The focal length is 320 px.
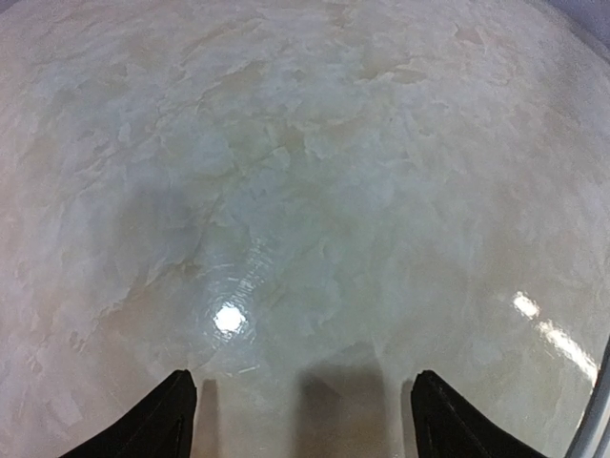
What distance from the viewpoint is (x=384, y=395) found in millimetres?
113

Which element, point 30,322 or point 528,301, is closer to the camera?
point 30,322

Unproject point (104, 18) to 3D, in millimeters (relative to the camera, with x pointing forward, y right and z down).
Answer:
(214, -178, -184)

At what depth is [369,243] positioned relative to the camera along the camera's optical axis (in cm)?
14.0

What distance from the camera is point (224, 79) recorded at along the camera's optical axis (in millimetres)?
178

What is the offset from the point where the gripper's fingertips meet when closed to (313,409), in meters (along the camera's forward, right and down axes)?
(0.017, 0.004, 0.018)

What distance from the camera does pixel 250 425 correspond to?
10.5cm

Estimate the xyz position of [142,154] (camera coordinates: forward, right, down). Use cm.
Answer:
(15.3, -8.3, -3.6)

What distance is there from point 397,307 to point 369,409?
0.044 meters

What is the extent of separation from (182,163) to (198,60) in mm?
84

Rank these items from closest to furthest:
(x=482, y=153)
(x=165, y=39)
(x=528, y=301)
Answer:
(x=528, y=301) < (x=482, y=153) < (x=165, y=39)

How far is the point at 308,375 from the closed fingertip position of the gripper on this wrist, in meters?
0.023

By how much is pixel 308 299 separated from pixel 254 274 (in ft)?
0.079

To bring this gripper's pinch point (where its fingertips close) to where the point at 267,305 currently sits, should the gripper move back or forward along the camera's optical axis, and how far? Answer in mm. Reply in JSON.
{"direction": "forward", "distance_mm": 33}

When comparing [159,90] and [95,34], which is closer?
[159,90]

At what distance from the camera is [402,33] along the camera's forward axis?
0.705 ft

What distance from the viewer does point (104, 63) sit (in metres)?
0.185

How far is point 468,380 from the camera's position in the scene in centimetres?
11.6

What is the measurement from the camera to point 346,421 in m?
0.108

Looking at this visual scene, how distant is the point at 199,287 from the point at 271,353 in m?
0.039

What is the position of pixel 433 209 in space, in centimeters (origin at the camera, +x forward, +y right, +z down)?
(14.9, 6.3, -0.7)

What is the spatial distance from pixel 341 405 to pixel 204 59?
0.207 meters

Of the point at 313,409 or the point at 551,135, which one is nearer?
the point at 313,409

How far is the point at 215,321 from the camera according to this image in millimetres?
122

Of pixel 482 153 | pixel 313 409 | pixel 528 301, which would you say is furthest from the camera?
pixel 482 153

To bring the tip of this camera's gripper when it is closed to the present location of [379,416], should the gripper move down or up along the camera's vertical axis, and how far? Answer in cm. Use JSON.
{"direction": "down", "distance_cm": 2.2}

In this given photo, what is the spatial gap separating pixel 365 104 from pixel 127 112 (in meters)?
0.140
